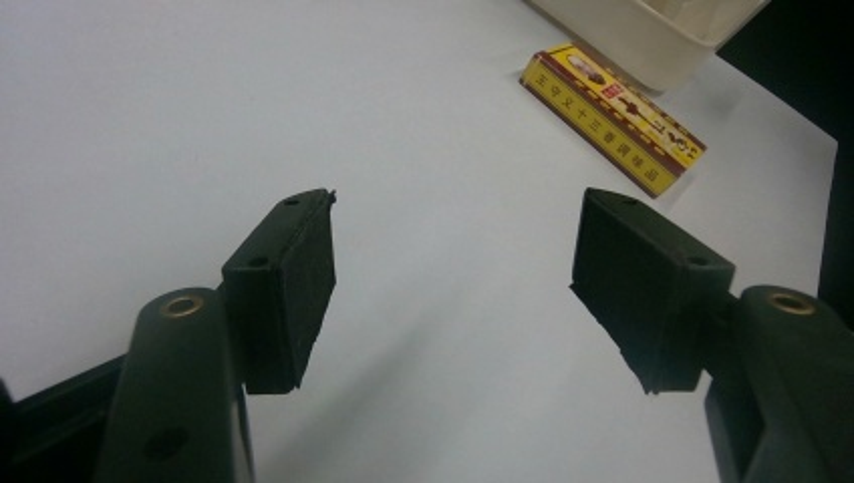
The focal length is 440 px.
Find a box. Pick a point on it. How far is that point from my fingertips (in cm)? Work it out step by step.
Where the fingertips would meet: pixel (446, 223), depth: about 10.8 cm
Box: pixel (629, 129), depth: about 26.8 cm
Forward = object depth - fingertip depth = 26.8 - 10.8 = 16.0 cm
Right of the fingertips: about 12.0 cm
Down from the fingertips: about -6.5 cm
Distance = sqrt(forward^2 + right^2 + down^2) = sqrt(16.0^2 + 12.0^2 + (-6.5)^2) = 21.0 cm
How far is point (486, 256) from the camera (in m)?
0.197
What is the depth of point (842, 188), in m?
0.417
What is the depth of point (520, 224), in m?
0.217
